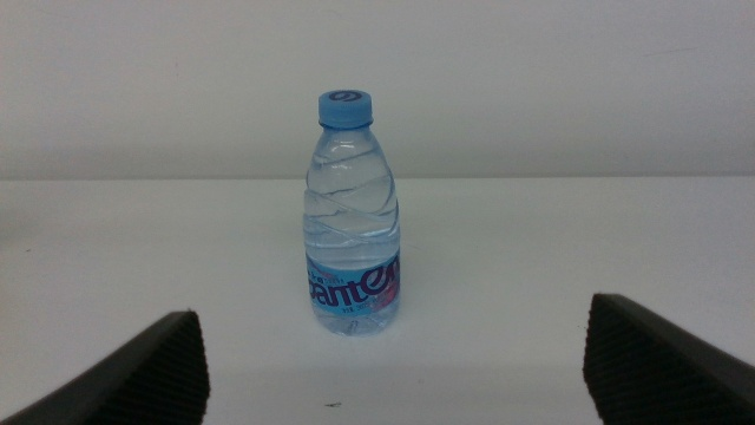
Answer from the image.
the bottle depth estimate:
0.318m
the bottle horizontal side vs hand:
left
